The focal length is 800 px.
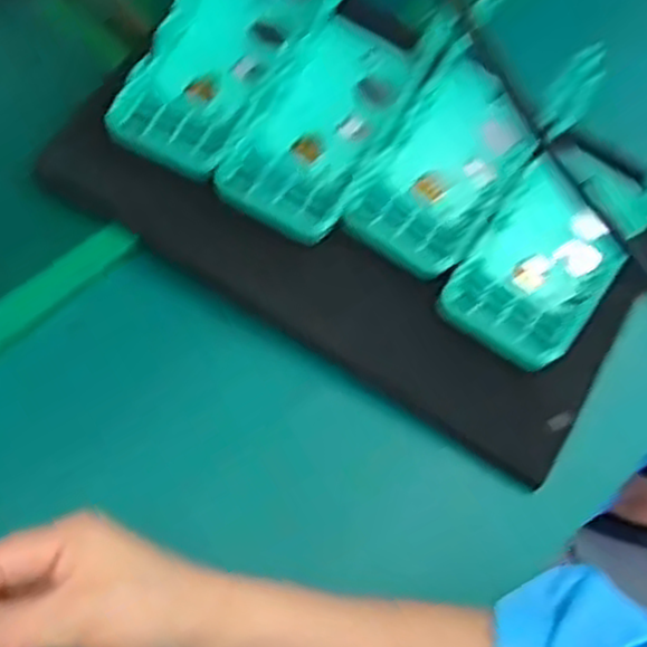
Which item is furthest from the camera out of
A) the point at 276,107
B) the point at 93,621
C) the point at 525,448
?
the point at 276,107

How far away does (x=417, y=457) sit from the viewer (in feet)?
1.584

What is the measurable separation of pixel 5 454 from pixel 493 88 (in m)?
0.395

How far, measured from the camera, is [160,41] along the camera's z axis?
527 millimetres

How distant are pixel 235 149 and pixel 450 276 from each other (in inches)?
5.80

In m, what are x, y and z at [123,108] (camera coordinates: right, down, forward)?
(-0.120, -0.126, 0.492)

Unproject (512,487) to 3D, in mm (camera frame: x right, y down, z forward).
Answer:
(106, 96, 473)

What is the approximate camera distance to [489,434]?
0.469 m

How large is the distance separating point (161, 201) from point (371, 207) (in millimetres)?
126

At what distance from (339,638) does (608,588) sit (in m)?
0.125

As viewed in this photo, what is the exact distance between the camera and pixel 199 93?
52.0 cm

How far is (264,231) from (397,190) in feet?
0.272

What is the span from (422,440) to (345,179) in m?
0.163

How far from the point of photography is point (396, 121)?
0.531 metres

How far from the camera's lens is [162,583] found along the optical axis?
331 mm

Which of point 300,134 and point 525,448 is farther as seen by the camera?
point 300,134

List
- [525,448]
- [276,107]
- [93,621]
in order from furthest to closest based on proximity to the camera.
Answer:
[276,107]
[525,448]
[93,621]

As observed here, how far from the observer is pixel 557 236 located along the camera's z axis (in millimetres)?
544

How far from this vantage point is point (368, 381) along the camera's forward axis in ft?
1.594

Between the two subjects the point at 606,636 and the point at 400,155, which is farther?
the point at 400,155

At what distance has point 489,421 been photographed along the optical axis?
1.553 feet

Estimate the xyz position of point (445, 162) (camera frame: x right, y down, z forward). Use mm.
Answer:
(71, -95, 534)

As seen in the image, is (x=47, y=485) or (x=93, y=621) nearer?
(x=93, y=621)
